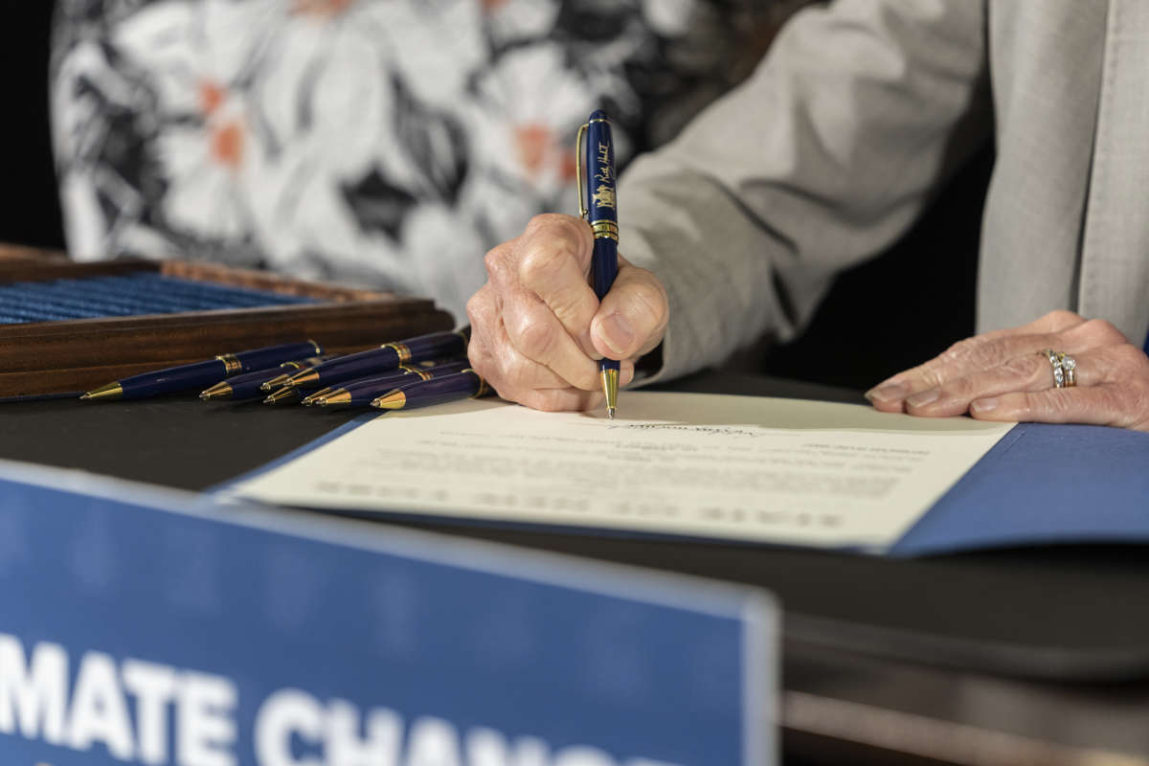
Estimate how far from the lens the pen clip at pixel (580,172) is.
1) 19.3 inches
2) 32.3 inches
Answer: 2
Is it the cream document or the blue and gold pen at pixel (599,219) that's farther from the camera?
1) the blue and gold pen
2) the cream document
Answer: 1
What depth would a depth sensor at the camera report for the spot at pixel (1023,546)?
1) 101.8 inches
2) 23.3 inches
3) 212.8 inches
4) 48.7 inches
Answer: 2
